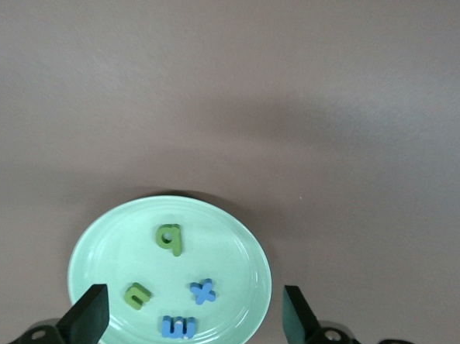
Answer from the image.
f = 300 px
The gap from the gripper tips to the green plate located at [117, 253] is around 168 millimeters.
